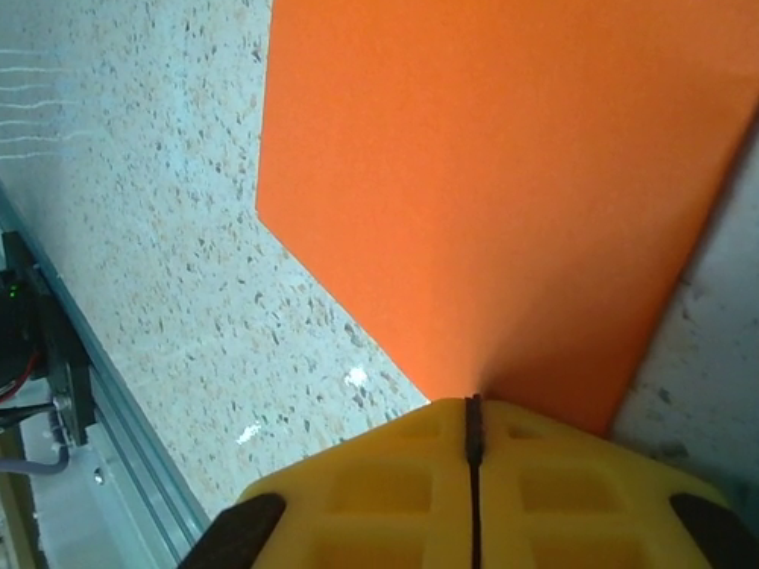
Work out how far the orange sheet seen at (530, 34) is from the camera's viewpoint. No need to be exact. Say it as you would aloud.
seventy-seven millimetres
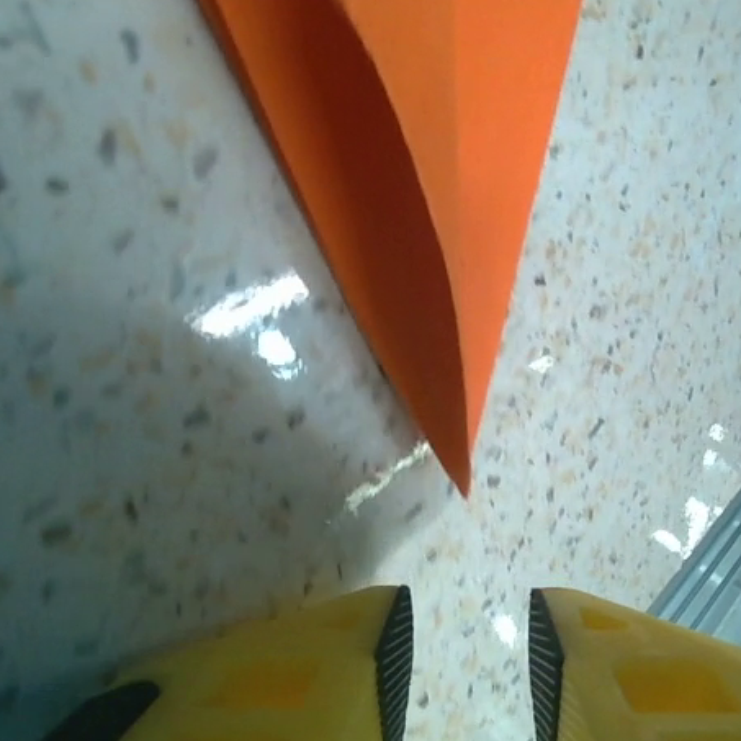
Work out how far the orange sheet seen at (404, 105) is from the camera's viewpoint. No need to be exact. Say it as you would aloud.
fifty-nine millimetres
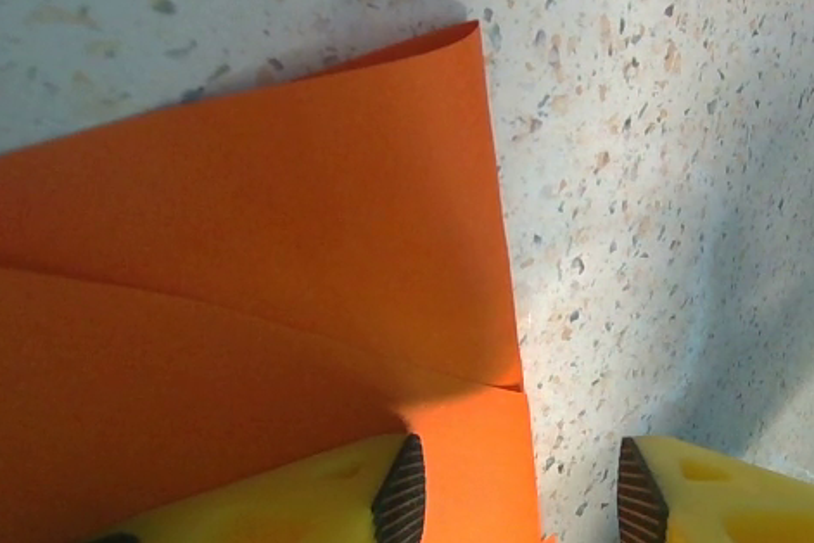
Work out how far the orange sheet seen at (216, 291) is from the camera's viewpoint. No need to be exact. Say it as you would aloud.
sixty-eight millimetres
